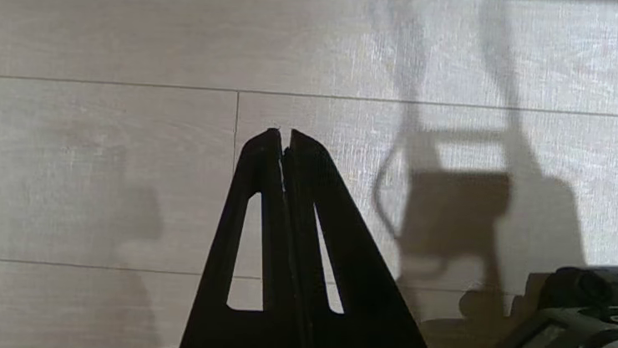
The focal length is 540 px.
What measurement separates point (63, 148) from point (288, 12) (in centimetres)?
28.1

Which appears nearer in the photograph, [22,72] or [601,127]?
[22,72]

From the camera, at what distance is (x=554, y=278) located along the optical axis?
0.57m

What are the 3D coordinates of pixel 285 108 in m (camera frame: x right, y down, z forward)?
(-0.027, -0.070, 0.579)

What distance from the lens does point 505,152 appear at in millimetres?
606

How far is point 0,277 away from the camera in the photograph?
54.5cm

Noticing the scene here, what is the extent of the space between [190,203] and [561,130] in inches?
15.75

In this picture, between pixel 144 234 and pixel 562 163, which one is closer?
pixel 144 234

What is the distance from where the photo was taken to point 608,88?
0.62m

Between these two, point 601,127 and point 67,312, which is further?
point 601,127

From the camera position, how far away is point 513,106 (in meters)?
0.61

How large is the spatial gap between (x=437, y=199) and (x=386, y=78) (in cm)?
13.9

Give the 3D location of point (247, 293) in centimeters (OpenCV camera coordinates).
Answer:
(-6.6, 12.5, 57.1)

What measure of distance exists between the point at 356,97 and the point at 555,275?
0.876 feet

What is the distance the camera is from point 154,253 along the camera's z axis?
56.3 centimetres

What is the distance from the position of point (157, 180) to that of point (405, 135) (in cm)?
26.7

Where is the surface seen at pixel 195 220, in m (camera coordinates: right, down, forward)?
(-0.121, 0.049, 0.568)

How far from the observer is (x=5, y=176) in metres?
0.54

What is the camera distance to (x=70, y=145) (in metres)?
0.55

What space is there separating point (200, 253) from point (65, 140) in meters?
0.19

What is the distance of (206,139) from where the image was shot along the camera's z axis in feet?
1.87
